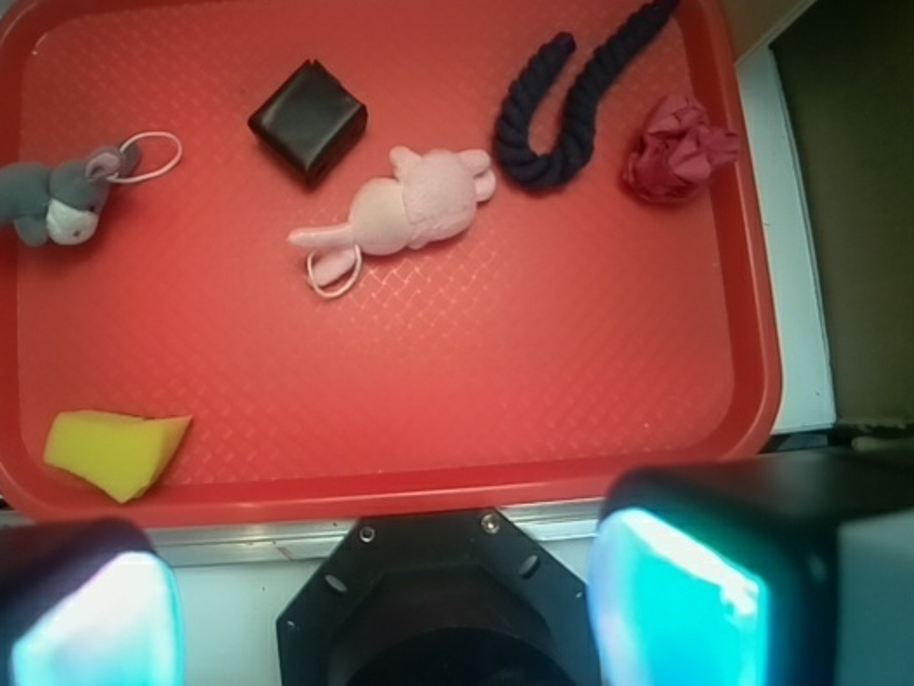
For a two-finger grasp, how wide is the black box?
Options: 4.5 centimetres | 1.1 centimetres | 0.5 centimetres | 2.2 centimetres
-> 4.5 centimetres
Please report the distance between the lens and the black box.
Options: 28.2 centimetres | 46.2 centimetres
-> 28.2 centimetres
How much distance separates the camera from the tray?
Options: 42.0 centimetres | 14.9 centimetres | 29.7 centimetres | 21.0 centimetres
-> 29.7 centimetres
